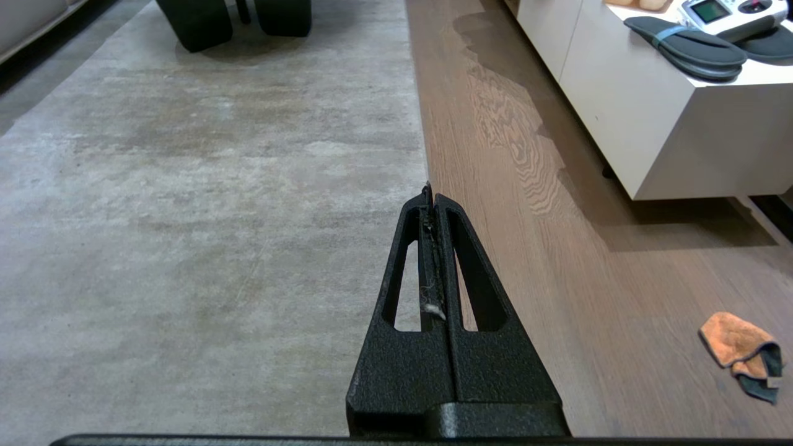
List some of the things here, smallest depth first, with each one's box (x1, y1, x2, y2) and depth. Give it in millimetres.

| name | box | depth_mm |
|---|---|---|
| orange cloth | [699, 312, 775, 380] | 783 |
| white cabinet | [519, 0, 793, 200] | 817 |
| gray rug | [0, 0, 426, 446] | 1005 |

